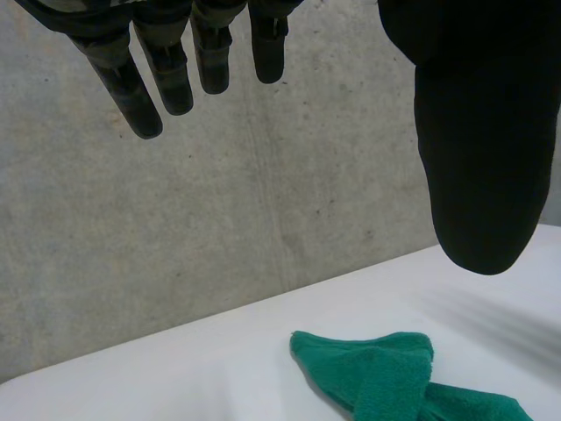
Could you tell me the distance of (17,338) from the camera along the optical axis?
59.7cm

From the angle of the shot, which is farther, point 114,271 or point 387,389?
point 114,271

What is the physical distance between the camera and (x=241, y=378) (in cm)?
47.5

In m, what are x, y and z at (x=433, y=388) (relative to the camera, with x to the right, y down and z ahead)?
(0.158, 0.183, 0.355)

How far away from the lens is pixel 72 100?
1.899 ft

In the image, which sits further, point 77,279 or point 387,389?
point 77,279

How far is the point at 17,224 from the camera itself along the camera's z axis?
1.895 ft

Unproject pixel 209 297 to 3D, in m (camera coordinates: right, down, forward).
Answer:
(-0.144, 0.170, 0.693)

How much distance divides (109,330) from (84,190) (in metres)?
0.263

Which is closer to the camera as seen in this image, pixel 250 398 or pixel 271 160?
pixel 250 398

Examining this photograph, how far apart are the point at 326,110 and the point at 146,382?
592 millimetres

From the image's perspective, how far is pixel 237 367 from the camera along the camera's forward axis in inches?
19.71

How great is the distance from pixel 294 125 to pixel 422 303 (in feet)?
1.352

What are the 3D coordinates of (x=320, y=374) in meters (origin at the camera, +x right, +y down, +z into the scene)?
(0.048, 0.197, 0.421)

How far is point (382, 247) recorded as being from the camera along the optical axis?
803mm

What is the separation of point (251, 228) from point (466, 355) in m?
0.428

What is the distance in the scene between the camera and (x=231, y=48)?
25.54 inches

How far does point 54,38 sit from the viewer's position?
561 mm

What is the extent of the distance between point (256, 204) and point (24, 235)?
1.340ft

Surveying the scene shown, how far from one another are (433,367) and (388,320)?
126 millimetres

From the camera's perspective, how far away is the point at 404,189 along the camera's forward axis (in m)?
0.801
